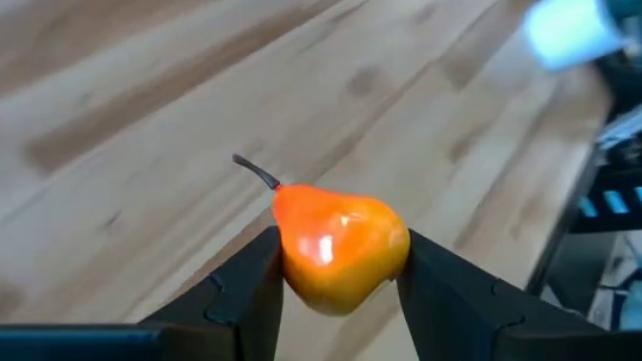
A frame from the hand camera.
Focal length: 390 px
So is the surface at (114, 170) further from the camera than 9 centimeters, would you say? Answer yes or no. Yes
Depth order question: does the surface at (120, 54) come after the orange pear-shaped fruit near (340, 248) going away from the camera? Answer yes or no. Yes
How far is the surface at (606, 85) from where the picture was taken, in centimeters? 58.7 centimeters
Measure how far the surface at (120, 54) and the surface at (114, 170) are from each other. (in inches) 2.7 inches
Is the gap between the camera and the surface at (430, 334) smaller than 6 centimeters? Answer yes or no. No
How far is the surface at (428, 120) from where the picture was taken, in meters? 0.353 meters
